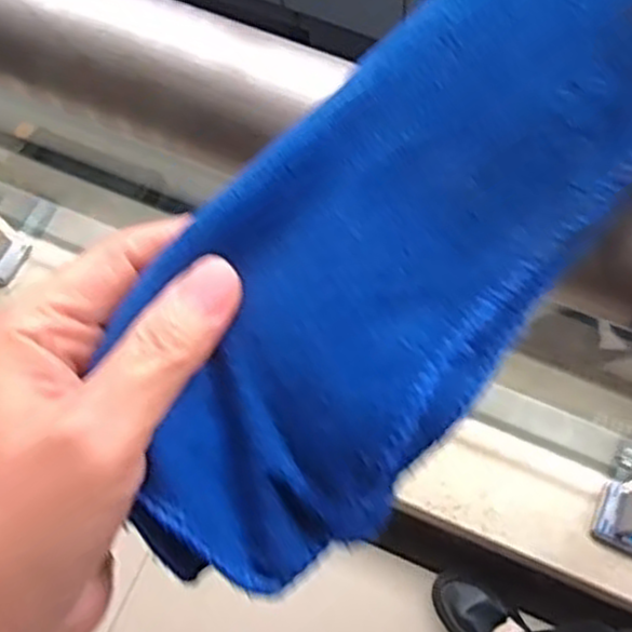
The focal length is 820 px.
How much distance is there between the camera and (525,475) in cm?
120.3

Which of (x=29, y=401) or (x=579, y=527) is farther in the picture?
(x=579, y=527)

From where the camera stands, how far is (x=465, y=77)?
226mm

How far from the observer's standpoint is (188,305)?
8.98 inches

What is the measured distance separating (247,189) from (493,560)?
1.12 metres

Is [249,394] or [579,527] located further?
[579,527]

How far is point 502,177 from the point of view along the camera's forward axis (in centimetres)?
23.3

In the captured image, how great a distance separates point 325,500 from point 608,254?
144 millimetres

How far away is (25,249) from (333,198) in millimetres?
1261

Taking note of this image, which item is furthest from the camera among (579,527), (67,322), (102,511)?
(579,527)

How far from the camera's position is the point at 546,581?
1237 mm

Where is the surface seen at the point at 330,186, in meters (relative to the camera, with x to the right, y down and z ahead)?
(0.004, -0.036, 0.228)

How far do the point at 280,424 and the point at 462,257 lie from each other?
0.228ft

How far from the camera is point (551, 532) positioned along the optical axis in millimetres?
1179

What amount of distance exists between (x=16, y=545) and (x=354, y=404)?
89mm

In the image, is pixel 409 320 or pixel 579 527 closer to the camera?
pixel 409 320

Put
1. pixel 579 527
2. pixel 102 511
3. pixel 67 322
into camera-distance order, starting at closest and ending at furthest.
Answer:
1. pixel 102 511
2. pixel 67 322
3. pixel 579 527

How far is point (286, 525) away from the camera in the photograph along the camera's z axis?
237 millimetres

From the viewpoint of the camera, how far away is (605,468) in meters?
1.19

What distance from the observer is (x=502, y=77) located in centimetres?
22.7

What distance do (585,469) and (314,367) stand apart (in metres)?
1.07

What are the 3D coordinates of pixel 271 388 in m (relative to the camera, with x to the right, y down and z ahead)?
(-0.012, 0.019, 0.231)

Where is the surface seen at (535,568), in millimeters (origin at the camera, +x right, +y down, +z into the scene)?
(317, 362, 1199)
